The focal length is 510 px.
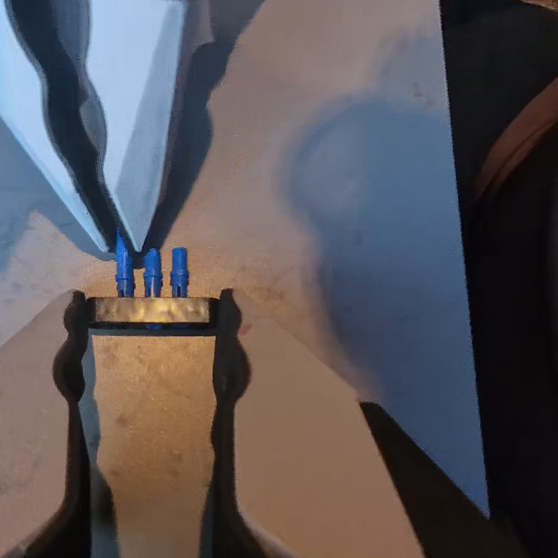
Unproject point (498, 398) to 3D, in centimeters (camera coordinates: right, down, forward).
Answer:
(8.8, 5.4, 24.2)

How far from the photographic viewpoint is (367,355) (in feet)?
0.520

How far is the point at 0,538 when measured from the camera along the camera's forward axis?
2.28 inches

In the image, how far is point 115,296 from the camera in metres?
0.141

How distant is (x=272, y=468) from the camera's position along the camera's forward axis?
0.079 m

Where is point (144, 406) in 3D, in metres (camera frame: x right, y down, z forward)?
(-0.039, 0.037, 0.139)

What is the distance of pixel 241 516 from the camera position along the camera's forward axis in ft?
0.227

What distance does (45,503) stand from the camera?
0.064 meters

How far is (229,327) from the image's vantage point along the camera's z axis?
12.0 centimetres

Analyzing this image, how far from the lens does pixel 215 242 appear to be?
0.162 meters

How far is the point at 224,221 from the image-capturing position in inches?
6.49
